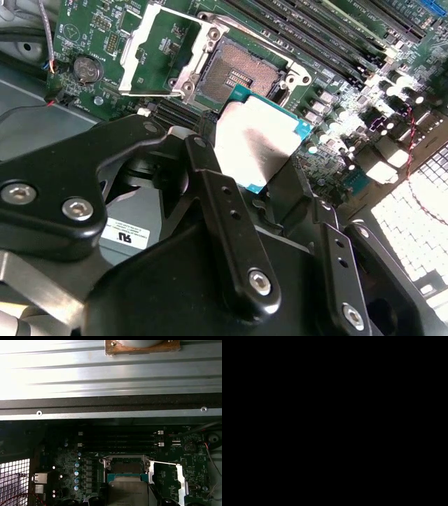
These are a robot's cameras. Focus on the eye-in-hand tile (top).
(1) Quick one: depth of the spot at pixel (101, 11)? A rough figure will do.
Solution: 20 centimetres
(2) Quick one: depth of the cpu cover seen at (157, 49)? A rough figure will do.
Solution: 22 centimetres
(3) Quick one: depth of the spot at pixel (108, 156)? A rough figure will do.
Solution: 8 centimetres
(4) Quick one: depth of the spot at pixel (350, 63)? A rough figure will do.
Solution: 22 centimetres
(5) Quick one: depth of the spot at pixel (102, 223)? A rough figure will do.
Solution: 6 centimetres
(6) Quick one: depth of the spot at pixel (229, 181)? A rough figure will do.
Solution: 9 centimetres
